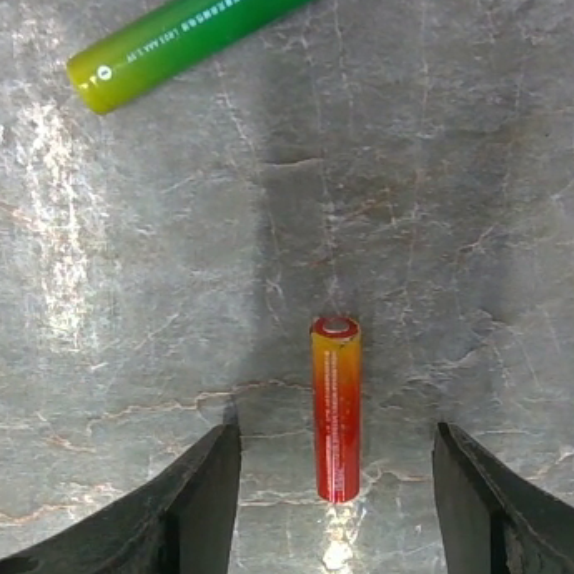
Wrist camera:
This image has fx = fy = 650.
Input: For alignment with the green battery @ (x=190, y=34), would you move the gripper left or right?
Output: Pretty sure it's left.
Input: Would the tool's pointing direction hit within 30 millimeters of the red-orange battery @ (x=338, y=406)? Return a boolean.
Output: true
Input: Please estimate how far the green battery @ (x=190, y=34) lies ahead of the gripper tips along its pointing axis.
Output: Approximately 2.7 centimeters.
